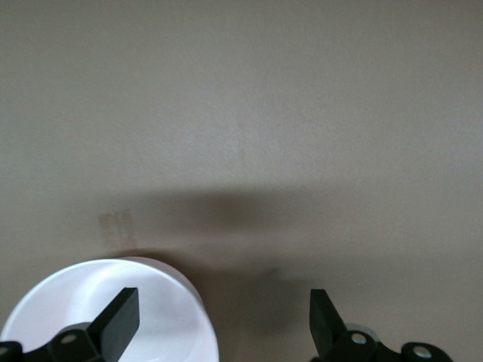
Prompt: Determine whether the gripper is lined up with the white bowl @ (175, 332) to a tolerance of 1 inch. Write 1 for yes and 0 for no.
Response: 0

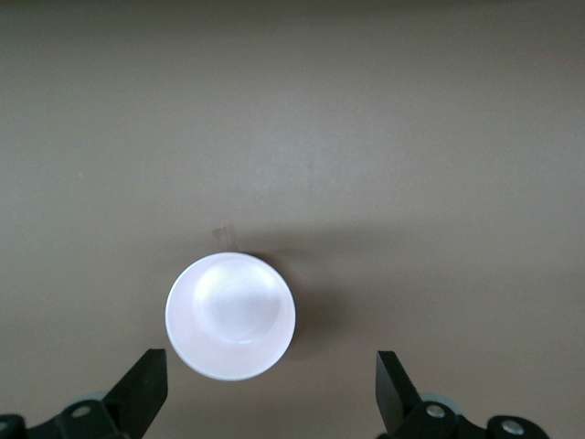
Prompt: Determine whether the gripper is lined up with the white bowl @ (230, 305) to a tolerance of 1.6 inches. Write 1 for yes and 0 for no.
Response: 0

